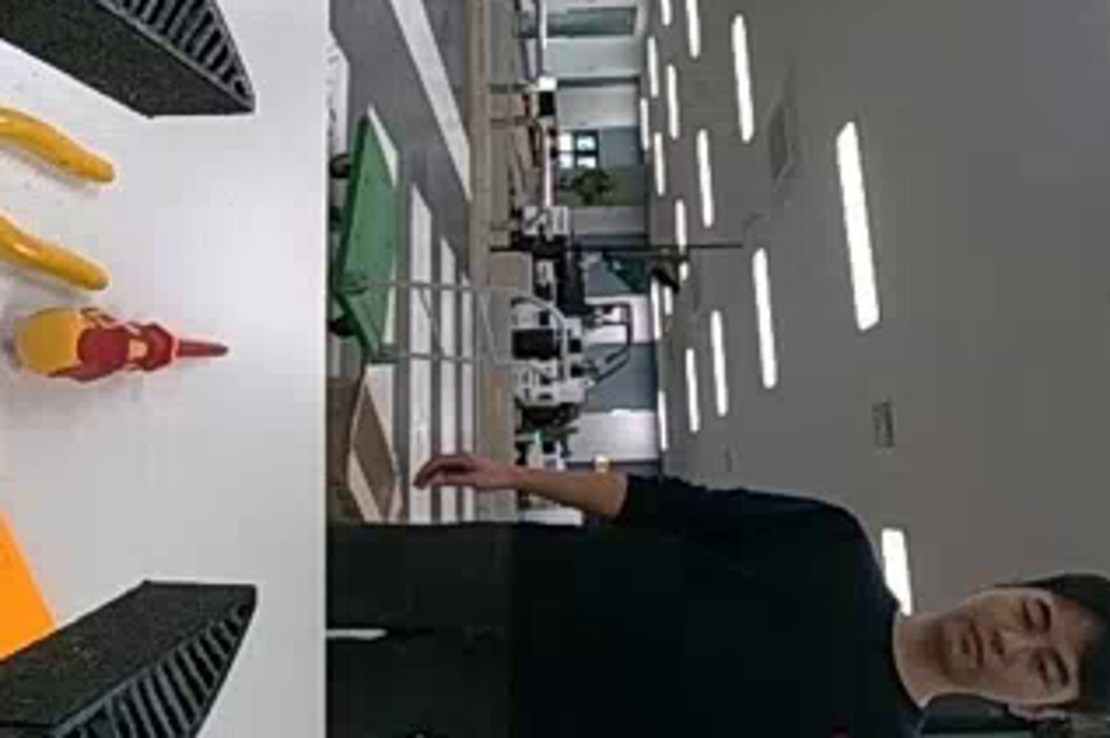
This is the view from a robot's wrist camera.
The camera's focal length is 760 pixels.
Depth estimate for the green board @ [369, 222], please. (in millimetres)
2880

